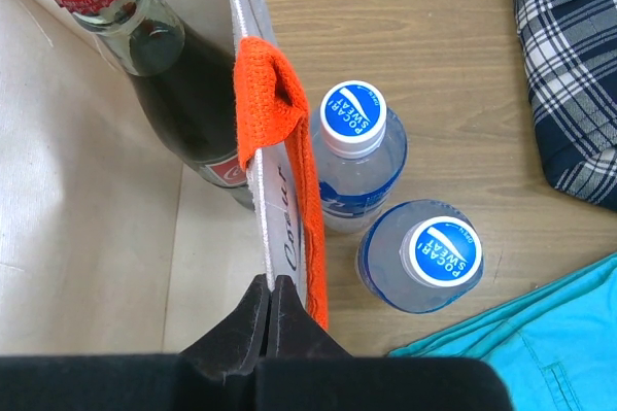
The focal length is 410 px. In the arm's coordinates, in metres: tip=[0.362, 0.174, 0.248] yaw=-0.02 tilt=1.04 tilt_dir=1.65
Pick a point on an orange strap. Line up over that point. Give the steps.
Orange strap: pixel (272, 103)
Spot straight below the gripper: (323, 292)
Offset right in the image ≈ 0.004 m
Offset up in the image ≈ 0.060 m
Image right, in the arm's axes = (cos(yaw), sin(yaw)) = (cos(-0.02), sin(-0.02)) = (1.000, -0.020)
Image up, in the arm's axes = (-sin(yaw), cos(yaw)) = (0.020, 1.000)
Move = offset right · image right + offset up · image up = 0.004 · (1.000, -0.020) + 0.060 · (0.020, 1.000) = (0.005, 0.060) m
Target = tip + move = (0.362, 0.174) + (0.005, 0.060) = (0.367, 0.234) m
Distance to move = √(0.005² + 0.060²) = 0.060 m
Lined up before moving (within 0.02 m)? 0.060 ≥ 0.02, so no
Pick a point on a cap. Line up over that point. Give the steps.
Cap: pixel (352, 110)
Spot straight below the gripper: (323, 292)
Offset right in the image ≈ 0.031 m
Offset up in the image ≈ 0.077 m
Image right, in the arm's axes = (cos(yaw), sin(yaw)) = (cos(-0.02), sin(-0.02)) = (1.000, -0.020)
Image up, in the arm's axes = (-sin(yaw), cos(yaw)) = (0.020, 1.000)
Move = offset right · image right + offset up · image up = 0.031 · (1.000, -0.020) + 0.077 · (0.020, 1.000) = (0.033, 0.076) m
Target = tip + move = (0.362, 0.174) + (0.033, 0.076) = (0.395, 0.250) m
Distance to move = √(0.033² + 0.076²) = 0.083 m
Lined up before moving (within 0.02 m)? 0.083 ≥ 0.02, so no
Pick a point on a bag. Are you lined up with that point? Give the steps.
Bag: pixel (92, 240)
Spot straight below the gripper: (323, 292)
Offset right in the image ≈ -0.149 m
Offset up in the image ≈ 0.035 m
Image right, in the arm's axes = (cos(yaw), sin(yaw)) = (cos(-0.02), sin(-0.02)) = (1.000, -0.020)
Image up, in the arm's axes = (-sin(yaw), cos(yaw)) = (0.020, 1.000)
Move = offset right · image right + offset up · image up = -0.149 · (1.000, -0.020) + 0.035 · (0.020, 1.000) = (-0.148, 0.038) m
Target = tip + move = (0.362, 0.174) + (-0.148, 0.038) = (0.214, 0.212) m
Distance to move = √((-0.148)² + 0.038²) = 0.153 m
Lined up (within 0.02 m)? 0.153 ≥ 0.02, so no
